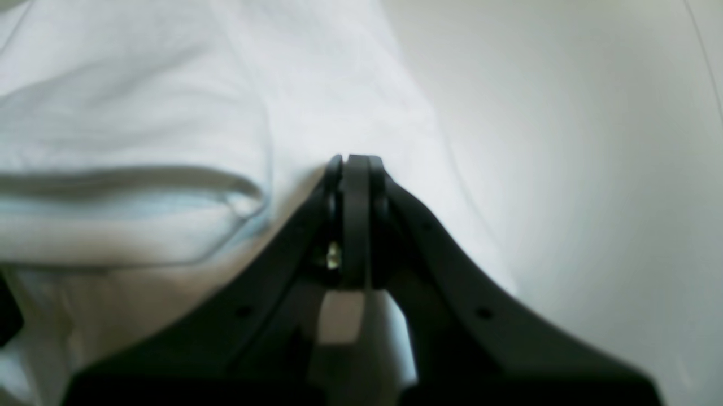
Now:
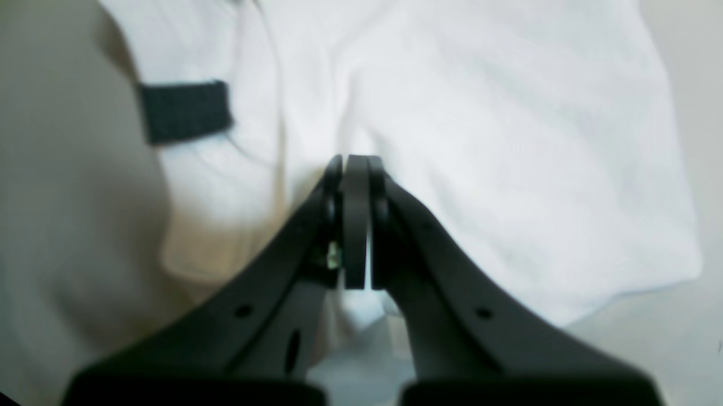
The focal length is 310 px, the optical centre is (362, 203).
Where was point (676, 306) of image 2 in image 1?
hidden
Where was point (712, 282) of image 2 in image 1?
[532, 296]
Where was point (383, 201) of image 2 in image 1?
on the gripper
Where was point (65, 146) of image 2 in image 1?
out of view
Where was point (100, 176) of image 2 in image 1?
out of view
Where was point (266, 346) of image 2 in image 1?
on the gripper
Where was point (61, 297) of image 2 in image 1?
out of view
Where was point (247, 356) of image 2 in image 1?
on the gripper
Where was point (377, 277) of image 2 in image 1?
on the gripper
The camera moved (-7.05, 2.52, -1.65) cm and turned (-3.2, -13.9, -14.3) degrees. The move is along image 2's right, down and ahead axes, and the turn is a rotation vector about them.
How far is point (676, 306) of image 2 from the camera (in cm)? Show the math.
Match in image 1: hidden, so can't triangulate
Depth ≈ 16.0 cm
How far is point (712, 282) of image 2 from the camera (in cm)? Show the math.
Match in image 1: (532, 296)
Lens distortion: too large to triangulate
Depth ≈ 15.9 cm
